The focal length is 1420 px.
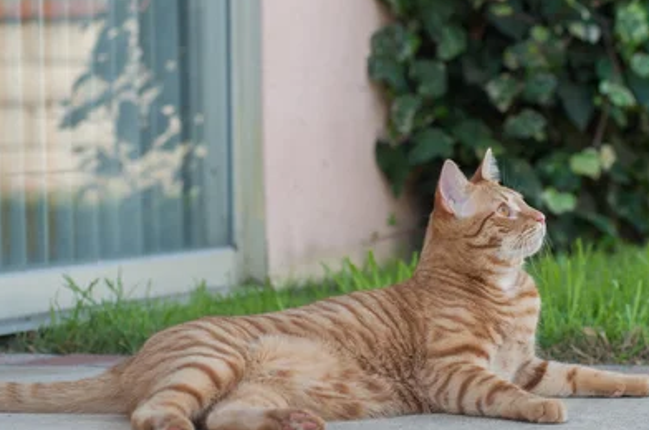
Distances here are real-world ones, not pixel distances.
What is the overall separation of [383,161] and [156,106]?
1284mm

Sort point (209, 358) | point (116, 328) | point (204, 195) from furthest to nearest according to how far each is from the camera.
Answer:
point (204, 195) > point (116, 328) > point (209, 358)

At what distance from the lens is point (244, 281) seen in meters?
5.91

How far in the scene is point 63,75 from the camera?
17.1 ft

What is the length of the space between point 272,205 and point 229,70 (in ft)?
1.95

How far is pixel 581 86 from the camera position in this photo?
647cm

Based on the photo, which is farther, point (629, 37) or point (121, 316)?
point (629, 37)

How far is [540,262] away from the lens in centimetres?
539

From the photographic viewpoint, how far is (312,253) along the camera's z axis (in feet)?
20.3

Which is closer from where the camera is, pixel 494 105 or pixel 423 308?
pixel 423 308

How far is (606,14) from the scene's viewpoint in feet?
21.4

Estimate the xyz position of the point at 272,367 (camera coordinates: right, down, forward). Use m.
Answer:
(-0.12, 0.37, 3.38)

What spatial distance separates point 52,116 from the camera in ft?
17.0

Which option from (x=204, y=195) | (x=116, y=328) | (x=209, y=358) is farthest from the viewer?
(x=204, y=195)

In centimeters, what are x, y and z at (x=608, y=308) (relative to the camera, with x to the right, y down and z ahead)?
(91, 30, 455)

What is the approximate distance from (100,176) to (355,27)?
159 centimetres

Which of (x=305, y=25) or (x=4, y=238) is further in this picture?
(x=305, y=25)

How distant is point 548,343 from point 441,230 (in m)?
0.70

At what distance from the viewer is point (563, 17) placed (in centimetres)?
637

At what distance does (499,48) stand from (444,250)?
9.64ft

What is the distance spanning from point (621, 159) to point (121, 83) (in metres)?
2.45

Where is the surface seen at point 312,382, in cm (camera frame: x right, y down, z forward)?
(-3, 41, 343)

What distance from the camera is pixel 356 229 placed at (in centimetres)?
645
